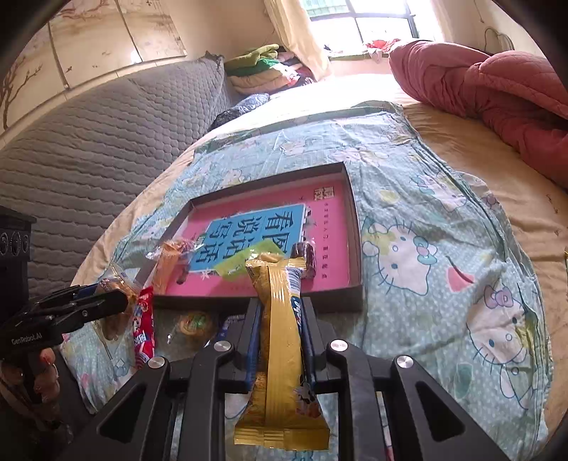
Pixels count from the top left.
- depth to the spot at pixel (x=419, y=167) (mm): 291
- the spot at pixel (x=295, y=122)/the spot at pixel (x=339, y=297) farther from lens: spot at pixel (x=295, y=122)
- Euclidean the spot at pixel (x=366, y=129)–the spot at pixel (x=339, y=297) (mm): 456
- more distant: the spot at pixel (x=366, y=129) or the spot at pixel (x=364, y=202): spot at pixel (x=366, y=129)
